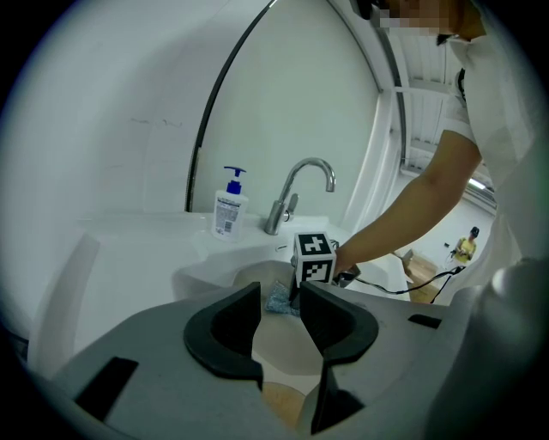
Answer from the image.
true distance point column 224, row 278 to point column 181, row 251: 11.1 cm
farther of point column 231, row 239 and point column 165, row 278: point column 231, row 239
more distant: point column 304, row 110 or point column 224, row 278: point column 304, row 110
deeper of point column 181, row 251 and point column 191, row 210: point column 191, row 210
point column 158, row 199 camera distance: 22.8 cm
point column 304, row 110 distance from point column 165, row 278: 79.6 cm
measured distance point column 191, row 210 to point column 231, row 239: 22.7 cm
